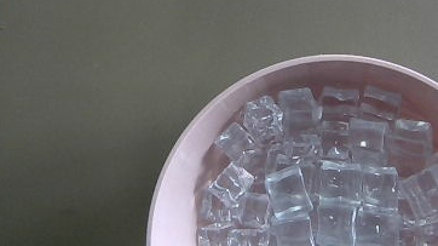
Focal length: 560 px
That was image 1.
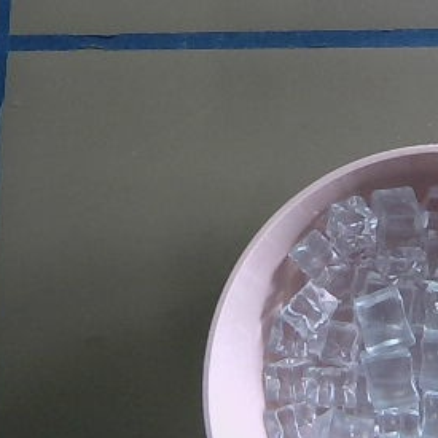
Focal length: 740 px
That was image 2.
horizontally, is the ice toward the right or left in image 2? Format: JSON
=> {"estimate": "right"}
